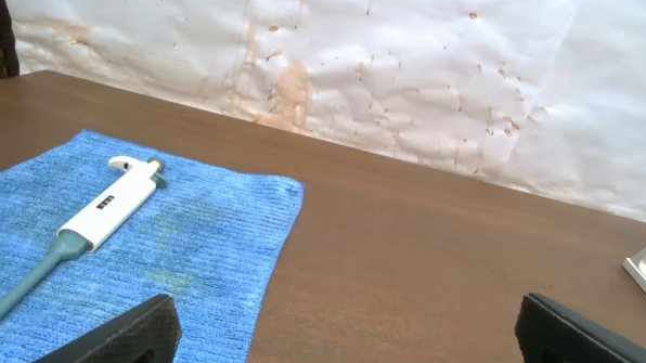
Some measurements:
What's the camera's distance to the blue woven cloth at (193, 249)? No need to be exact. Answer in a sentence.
The blue woven cloth appears at a camera distance of 33 centimeters.
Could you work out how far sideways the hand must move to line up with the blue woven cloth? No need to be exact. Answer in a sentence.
The lateral move that lines the hand up with the blue woven cloth is 15 centimeters left.
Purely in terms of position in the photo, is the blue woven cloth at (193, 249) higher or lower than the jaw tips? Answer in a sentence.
In the photo, the blue woven cloth at (193, 249) appears higher than the jaw tips.
